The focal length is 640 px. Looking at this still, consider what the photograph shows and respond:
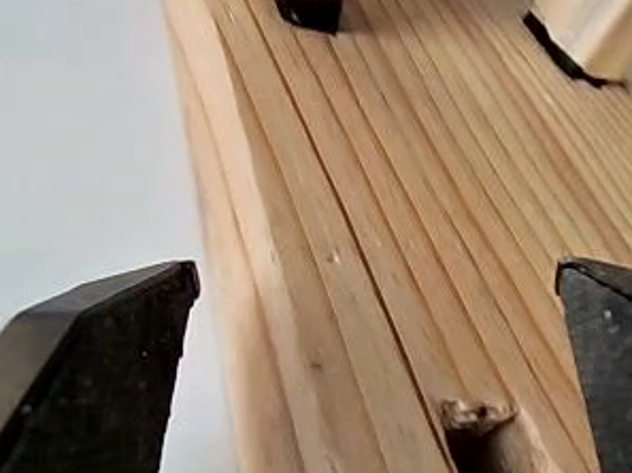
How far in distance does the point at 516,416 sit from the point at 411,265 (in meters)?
0.033

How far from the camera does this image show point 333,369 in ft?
0.329

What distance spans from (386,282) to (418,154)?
4.1cm

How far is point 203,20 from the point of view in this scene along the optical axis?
15.7cm

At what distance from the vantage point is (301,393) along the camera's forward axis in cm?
9.7

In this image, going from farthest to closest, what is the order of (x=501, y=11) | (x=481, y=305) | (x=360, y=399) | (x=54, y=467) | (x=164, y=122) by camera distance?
(x=501, y=11) > (x=164, y=122) > (x=481, y=305) > (x=360, y=399) > (x=54, y=467)

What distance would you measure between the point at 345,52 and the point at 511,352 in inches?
3.38

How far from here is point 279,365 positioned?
0.102m

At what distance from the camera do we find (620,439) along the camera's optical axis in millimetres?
78

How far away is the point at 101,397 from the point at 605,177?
0.148m

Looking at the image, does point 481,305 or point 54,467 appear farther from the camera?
point 481,305

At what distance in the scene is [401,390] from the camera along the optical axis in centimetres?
10.1

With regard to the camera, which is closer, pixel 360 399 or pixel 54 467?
pixel 54 467

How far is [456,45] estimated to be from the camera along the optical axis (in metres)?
0.188

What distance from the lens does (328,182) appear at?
0.426 ft

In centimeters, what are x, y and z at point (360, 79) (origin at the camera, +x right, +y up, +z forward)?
(1.1, 3.8, 15.5)

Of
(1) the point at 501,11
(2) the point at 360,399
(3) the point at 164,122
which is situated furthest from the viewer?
(1) the point at 501,11

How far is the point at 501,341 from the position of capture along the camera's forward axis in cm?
11.6

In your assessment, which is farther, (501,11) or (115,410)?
(501,11)

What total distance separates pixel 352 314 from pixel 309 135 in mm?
45

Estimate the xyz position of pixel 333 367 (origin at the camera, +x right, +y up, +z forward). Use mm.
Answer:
(3, -21, 101)

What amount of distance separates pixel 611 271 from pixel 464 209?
0.049 meters

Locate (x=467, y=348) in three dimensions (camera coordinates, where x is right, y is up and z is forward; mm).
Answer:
(27, -20, 112)
